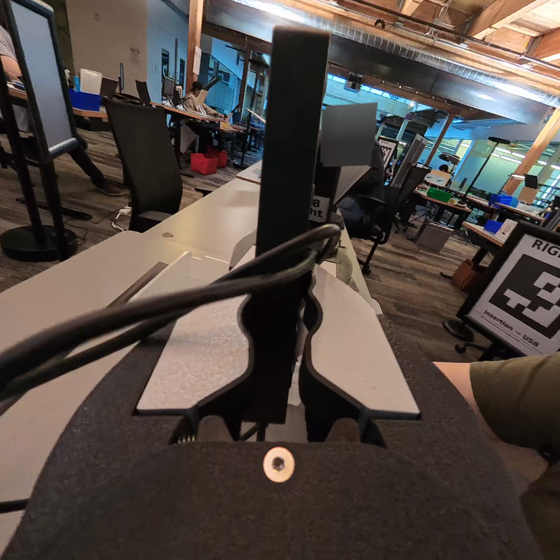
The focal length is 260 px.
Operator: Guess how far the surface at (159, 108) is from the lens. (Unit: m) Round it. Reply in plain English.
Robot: Approximately 1.3m.
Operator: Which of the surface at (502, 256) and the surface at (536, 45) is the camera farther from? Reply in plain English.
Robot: I'd go with the surface at (536, 45).
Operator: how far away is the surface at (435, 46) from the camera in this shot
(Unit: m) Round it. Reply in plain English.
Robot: About 4.6m from the camera.
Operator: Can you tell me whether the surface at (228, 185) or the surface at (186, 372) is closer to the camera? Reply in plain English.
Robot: The surface at (186, 372) is closest.
